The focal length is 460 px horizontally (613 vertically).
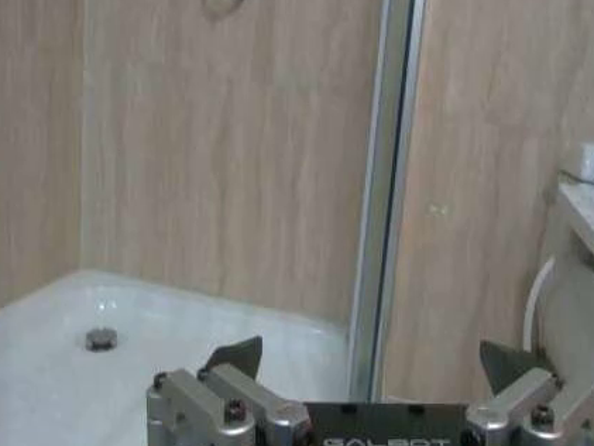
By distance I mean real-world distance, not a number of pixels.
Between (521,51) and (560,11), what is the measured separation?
0.114 metres

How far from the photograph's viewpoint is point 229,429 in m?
0.136

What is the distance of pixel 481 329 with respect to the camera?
45.53 inches

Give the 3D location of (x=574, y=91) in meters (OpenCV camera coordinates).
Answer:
(0.681, -0.242, 1.048)

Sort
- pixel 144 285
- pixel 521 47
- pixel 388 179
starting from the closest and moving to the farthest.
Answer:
pixel 388 179, pixel 521 47, pixel 144 285

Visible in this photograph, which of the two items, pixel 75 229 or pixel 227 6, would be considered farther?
pixel 75 229

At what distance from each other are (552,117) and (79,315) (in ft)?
3.986

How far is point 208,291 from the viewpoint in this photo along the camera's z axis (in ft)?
4.209

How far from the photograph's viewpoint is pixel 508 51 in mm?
1068

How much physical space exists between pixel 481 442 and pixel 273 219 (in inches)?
43.44

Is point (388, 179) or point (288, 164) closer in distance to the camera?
point (388, 179)

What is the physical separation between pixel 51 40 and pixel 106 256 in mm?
433

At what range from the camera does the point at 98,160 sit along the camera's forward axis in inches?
50.92

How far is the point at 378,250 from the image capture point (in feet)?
2.615

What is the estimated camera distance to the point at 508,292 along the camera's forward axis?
3.719 feet

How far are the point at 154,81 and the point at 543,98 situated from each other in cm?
99.1

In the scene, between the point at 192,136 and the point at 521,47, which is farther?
the point at 192,136

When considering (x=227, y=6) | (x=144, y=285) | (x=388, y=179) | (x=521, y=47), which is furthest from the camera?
(x=144, y=285)

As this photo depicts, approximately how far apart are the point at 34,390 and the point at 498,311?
1050 millimetres

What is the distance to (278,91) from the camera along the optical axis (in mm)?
1185

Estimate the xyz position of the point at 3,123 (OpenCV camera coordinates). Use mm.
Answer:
(-631, -164, 1071)

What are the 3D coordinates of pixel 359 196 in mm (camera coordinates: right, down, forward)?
(162, -51, 1166)

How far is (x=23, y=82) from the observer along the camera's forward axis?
1.106 metres
